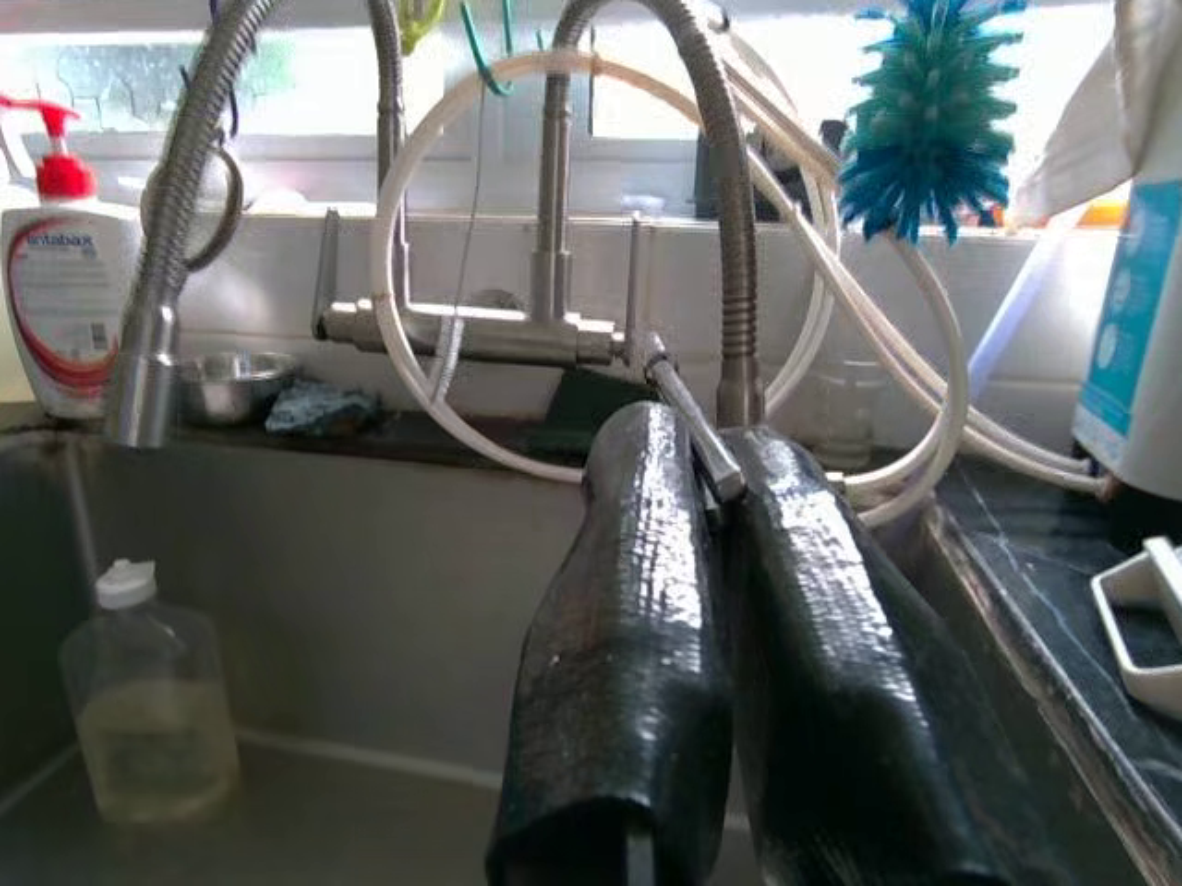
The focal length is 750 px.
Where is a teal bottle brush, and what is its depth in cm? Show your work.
Position in the image: (926, 148)
Opposite edges: (852, 111), (996, 123)
Size in pixels = √((996 - 852)² + (123 - 111)²) = 144 px
Real size ≈ 4.6 cm
Depth = focal length · real size / size in pixels = 750 · 4.6 / 144 = 24.0 cm
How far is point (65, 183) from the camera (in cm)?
45.2
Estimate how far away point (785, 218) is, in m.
0.342
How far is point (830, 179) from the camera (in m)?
0.302
